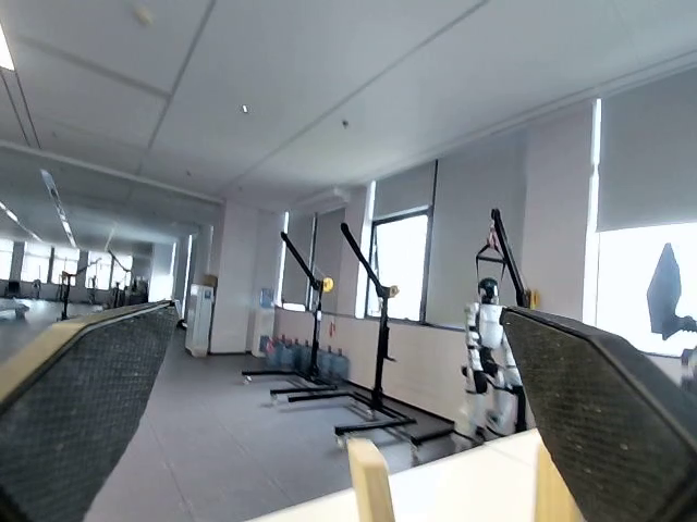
### how far between point 350,81 and point 584,388
Answer in millimetres. Answer in JSON.
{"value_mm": 2605}

### Does point 587,473 sit beyond the 100mm mark from the camera? Answer in JSON.
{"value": false}

### Tell which is farther away: point 350,81 or point 584,388. Answer in JSON.
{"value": "point 350,81"}

### How far from the camera would you say point 368,67 is in millimetres? Answer in JSON.
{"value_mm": 2128}

### Tell me the distance from the viewpoint to point 538,372. Answer in millimetres. Answer in JSON.
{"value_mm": 79}

### please estimate depth for point 80,336
Answer in millimetres. Answer in JSON.
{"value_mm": 63}

### Find the real distance, not the image one, between point 538,372 and point 368,67. Answer in millimetres. Answer in JSON.
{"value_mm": 2493}

